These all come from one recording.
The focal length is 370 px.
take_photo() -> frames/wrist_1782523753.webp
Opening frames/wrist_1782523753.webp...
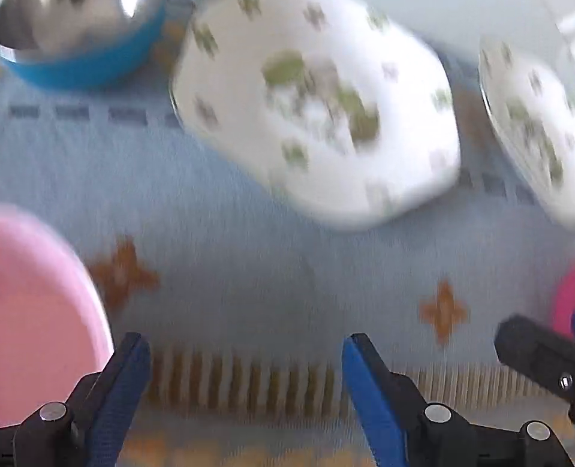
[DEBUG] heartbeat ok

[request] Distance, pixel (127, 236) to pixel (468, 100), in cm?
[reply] ~31.7 cm
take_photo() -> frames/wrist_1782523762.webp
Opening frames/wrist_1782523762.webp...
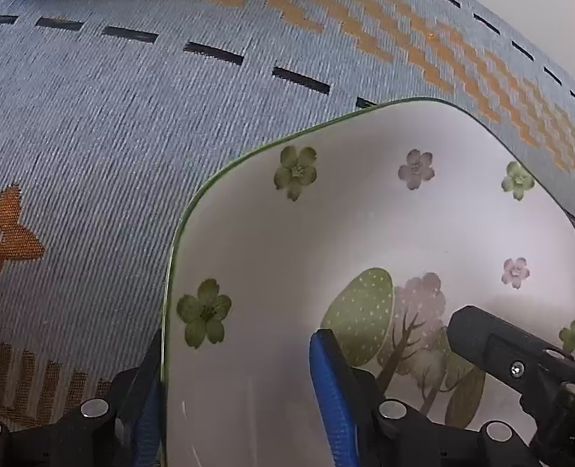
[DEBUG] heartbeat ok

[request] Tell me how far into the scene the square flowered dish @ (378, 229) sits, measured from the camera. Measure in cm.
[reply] ~13.7 cm
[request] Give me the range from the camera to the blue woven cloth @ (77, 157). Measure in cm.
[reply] ~12.2 cm
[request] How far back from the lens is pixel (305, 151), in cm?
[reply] ~11.1 cm
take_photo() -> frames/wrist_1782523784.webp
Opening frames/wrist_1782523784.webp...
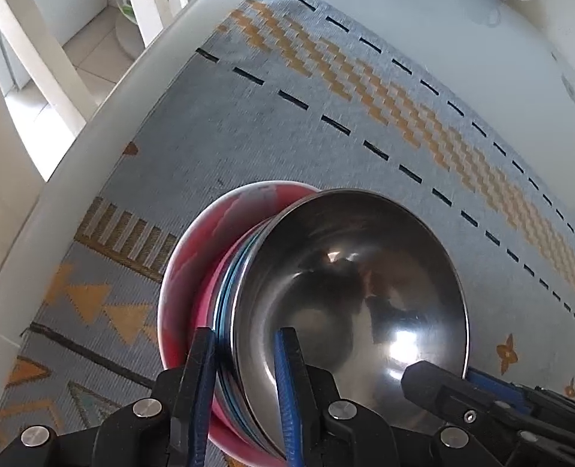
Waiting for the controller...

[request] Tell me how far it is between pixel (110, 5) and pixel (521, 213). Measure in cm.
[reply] ~136.5 cm
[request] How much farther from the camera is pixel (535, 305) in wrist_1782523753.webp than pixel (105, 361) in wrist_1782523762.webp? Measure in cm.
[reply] 15.1 cm
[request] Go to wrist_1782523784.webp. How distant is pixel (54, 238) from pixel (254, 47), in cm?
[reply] ~21.3 cm
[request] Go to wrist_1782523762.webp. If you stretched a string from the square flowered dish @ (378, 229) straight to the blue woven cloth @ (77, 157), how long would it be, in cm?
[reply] ~11.8 cm
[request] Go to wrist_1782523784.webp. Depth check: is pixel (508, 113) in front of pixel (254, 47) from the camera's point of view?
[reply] no
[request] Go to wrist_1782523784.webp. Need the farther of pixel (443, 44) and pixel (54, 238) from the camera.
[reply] pixel (443, 44)
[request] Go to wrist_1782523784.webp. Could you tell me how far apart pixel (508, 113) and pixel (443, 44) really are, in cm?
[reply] ~12.9 cm
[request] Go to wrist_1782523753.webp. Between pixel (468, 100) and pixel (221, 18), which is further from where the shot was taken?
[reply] pixel (468, 100)
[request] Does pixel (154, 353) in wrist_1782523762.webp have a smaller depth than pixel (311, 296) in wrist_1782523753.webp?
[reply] yes
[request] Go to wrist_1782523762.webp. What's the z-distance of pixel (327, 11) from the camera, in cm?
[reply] ~16.7 cm
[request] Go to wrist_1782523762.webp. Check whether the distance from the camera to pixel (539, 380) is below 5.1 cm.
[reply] no
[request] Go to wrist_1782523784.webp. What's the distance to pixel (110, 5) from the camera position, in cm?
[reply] ~102.6 cm
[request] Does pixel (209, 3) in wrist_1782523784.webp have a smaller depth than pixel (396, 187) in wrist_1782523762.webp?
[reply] no
